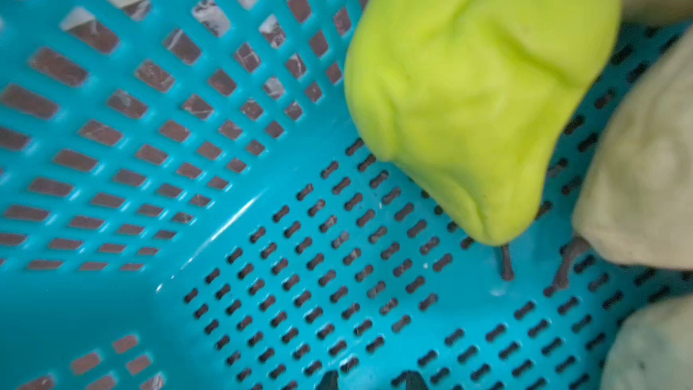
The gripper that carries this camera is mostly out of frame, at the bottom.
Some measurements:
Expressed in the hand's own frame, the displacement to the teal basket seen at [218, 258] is 0.075 m to the left, 0.018 m up and 0.049 m forward.
